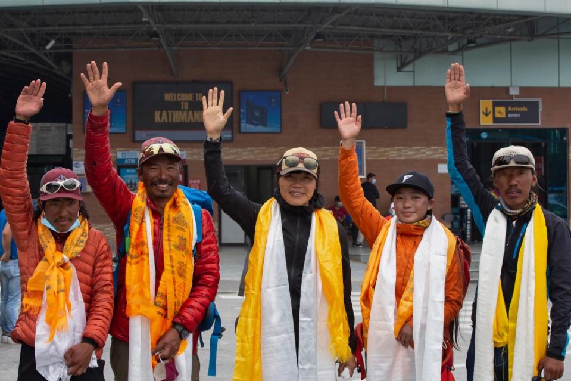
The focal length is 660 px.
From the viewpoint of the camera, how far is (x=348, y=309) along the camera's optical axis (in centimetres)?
411

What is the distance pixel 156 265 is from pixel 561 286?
2416 millimetres

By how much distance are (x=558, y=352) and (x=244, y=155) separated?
16.3m

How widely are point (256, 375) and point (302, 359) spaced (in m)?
0.30

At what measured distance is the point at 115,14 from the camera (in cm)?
1836

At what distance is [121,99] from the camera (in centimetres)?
1955

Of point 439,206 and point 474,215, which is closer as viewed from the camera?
point 474,215

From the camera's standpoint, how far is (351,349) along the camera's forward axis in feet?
13.6

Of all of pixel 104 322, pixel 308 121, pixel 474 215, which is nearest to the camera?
pixel 104 322

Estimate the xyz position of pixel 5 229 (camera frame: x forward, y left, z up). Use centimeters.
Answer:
(849, 360, -50)

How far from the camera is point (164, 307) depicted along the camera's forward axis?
383 centimetres

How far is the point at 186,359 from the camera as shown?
12.8 ft

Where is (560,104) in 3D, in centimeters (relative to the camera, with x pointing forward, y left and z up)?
(2120, -883, 277)

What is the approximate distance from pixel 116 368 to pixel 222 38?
53.9 feet

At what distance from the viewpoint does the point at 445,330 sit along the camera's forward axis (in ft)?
14.1

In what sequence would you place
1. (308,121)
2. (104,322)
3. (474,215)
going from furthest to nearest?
(308,121), (474,215), (104,322)

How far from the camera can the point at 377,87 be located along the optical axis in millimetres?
20422

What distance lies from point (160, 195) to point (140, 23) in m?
15.5

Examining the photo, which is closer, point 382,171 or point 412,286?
point 412,286

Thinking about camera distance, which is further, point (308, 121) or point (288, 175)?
point (308, 121)

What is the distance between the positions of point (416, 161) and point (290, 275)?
16904 millimetres

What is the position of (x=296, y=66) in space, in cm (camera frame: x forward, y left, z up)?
(2016, -33, 378)

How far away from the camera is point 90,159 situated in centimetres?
387
